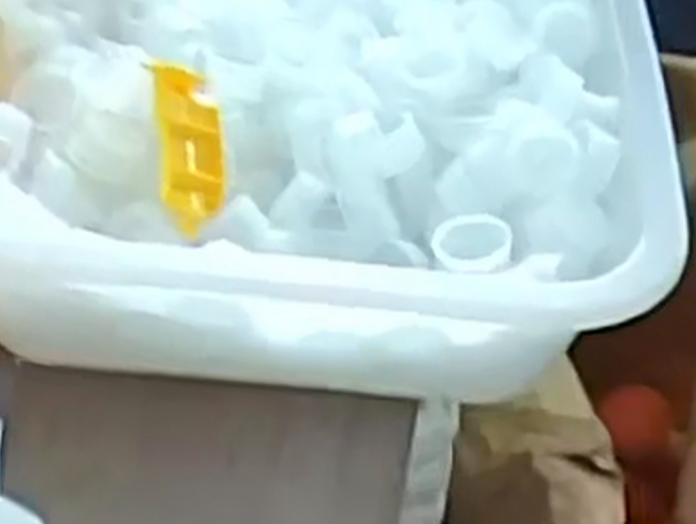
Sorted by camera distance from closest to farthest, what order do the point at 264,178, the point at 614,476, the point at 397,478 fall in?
1. the point at 397,478
2. the point at 264,178
3. the point at 614,476

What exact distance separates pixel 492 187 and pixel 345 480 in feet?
0.419

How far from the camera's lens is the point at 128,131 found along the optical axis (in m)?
0.513

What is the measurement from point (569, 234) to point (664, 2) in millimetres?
740

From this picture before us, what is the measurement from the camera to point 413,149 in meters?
0.527

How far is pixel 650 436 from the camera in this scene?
99.5 cm

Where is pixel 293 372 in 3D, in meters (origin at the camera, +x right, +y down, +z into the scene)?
(-0.021, 0.042, 0.494)

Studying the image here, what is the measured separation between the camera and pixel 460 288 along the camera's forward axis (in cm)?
43.0

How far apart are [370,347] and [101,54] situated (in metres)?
0.179

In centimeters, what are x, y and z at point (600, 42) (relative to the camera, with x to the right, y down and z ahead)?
(11.4, -9.9, 58.0)

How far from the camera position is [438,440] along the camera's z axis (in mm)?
671

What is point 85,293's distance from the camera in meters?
0.455

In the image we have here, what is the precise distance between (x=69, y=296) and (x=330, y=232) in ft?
0.350

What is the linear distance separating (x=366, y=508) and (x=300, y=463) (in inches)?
1.24

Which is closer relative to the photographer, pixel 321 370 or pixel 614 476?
pixel 321 370

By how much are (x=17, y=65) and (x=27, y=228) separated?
0.399 feet

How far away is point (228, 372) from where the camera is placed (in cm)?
49.5

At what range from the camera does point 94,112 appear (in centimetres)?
51.9

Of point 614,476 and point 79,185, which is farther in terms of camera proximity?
point 614,476

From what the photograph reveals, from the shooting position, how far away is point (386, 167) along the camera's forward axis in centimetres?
52.5

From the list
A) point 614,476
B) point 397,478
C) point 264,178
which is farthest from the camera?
point 614,476

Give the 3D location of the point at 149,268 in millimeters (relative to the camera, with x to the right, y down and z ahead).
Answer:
(-68, 2, 441)

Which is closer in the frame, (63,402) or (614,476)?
(63,402)
